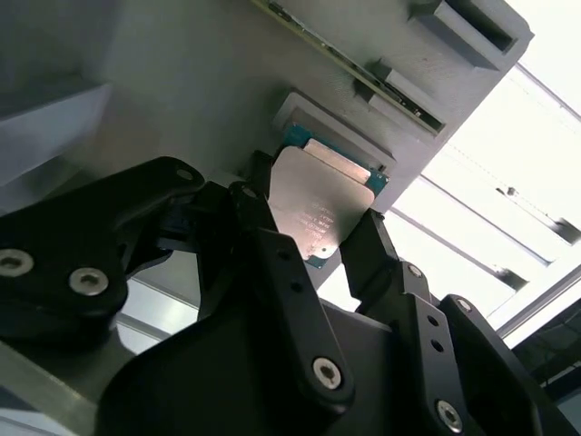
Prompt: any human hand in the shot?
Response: No, there's no human hand in view.

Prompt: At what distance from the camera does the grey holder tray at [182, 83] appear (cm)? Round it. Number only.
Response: 16

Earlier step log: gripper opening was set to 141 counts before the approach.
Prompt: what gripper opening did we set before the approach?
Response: It was set to 141 counts.

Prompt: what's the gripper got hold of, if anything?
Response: It has a silver-topped CPU between its black fingertips.

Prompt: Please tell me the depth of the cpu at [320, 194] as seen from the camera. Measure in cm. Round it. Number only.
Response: 14

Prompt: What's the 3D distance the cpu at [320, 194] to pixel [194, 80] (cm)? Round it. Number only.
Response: 8

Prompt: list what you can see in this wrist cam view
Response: Black gripper fingers with metal screws, a silver-topped CPU, a thin green circuit board, grey holders on a grey surface, and bright light panels.

